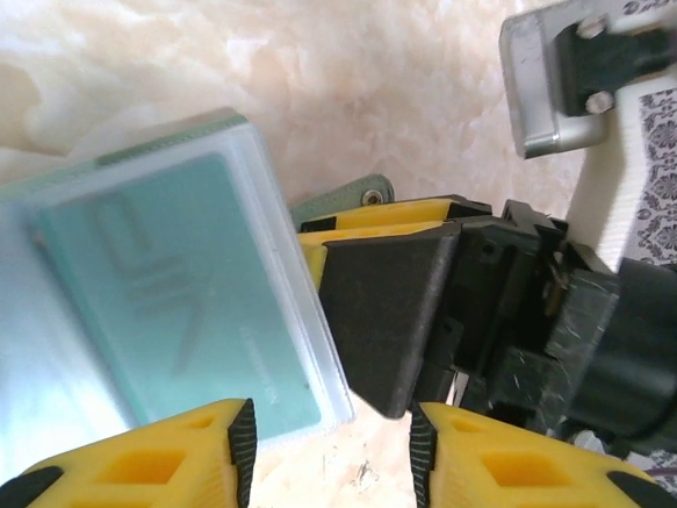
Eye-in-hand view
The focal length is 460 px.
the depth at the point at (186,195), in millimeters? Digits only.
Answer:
107
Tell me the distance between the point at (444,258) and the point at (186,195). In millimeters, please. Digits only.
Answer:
67
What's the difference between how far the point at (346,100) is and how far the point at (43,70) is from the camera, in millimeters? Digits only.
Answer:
96
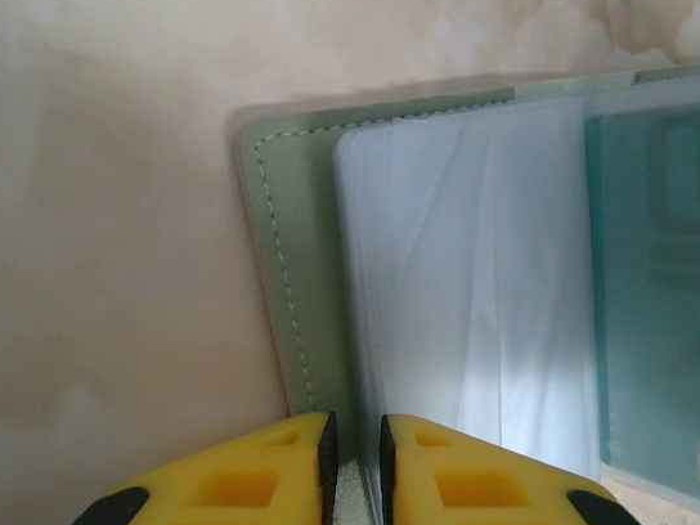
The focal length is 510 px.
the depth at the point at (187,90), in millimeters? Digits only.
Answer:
77
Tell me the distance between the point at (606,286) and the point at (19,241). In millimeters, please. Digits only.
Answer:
114
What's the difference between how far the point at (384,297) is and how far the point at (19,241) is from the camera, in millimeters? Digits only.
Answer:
22
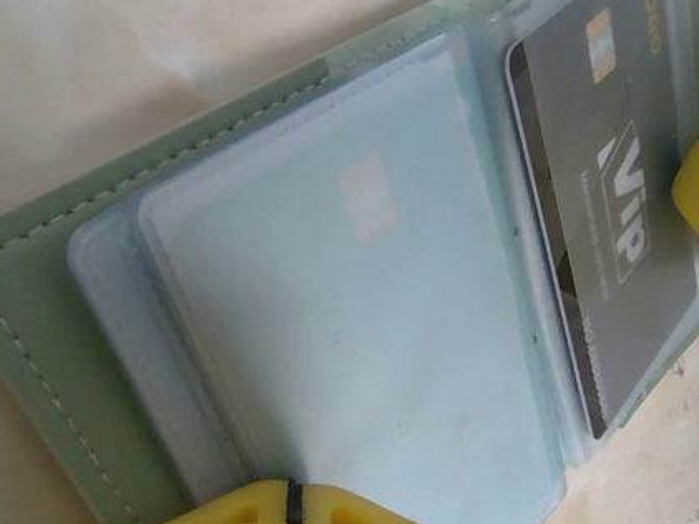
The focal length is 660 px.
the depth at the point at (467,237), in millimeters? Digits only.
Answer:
109
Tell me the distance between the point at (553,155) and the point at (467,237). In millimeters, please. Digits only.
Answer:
23
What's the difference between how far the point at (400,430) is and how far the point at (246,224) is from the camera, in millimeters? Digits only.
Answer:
22
